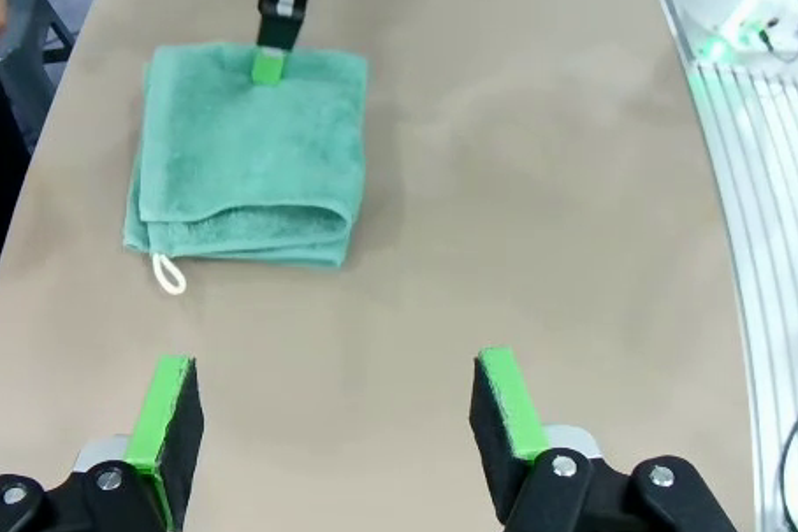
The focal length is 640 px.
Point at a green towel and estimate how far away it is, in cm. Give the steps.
Pixel: (250, 171)
Opposite edges: (140, 145), (363, 161)
Span in the image = sqrt((363 - 140)**2 + (161 - 145)**2) = 224 px
Real span ~ 17.0 cm
Depth = focal length * real span / span in the image = 640 * 17.0 / 224 = 48.6 cm
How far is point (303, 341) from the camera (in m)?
0.438
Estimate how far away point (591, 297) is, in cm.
45.1
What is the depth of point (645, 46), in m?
0.575
